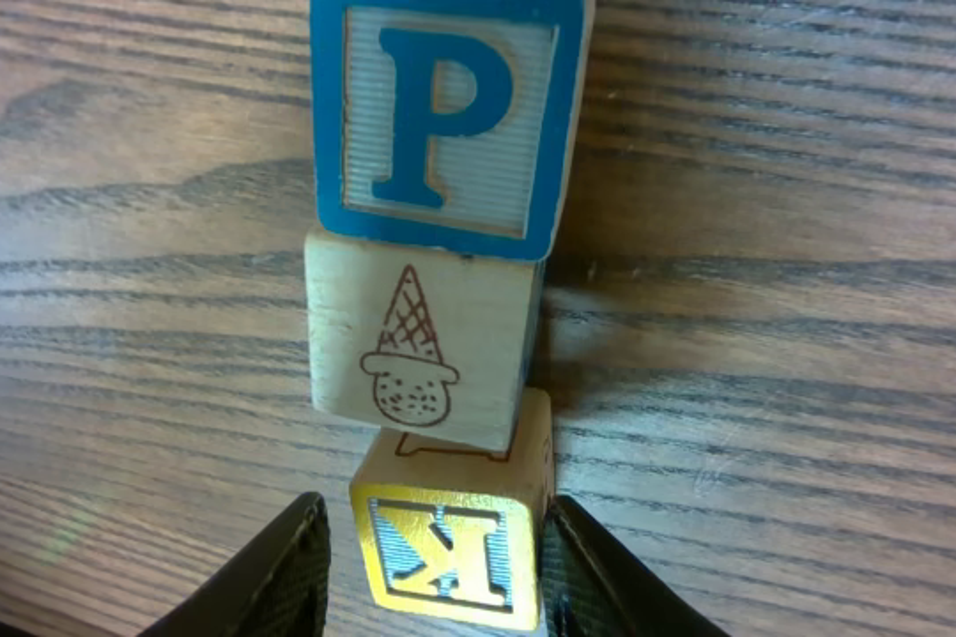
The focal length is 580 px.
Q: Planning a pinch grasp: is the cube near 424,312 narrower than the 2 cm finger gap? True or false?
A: false
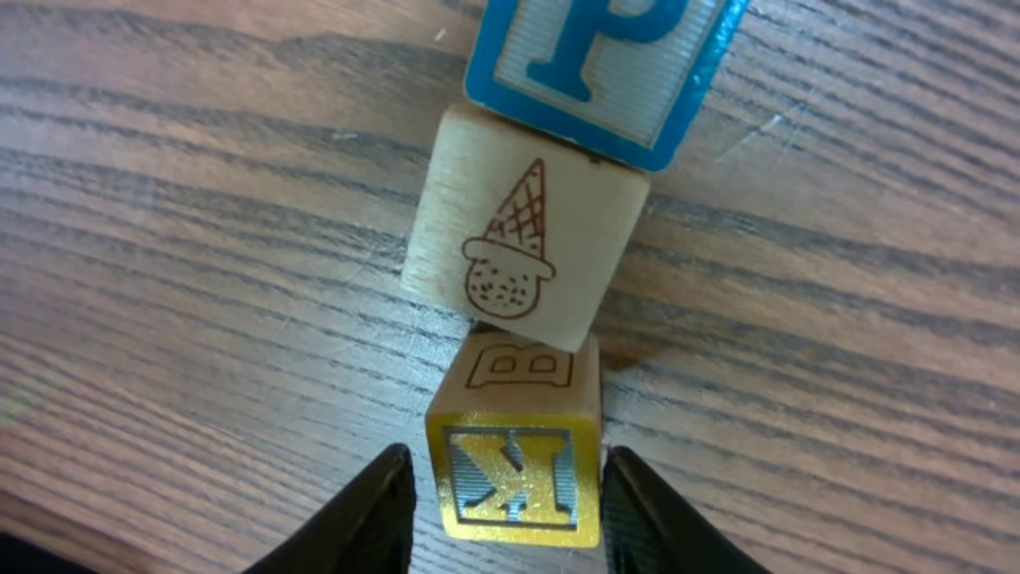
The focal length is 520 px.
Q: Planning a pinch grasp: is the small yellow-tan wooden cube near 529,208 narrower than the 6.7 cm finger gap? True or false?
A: true
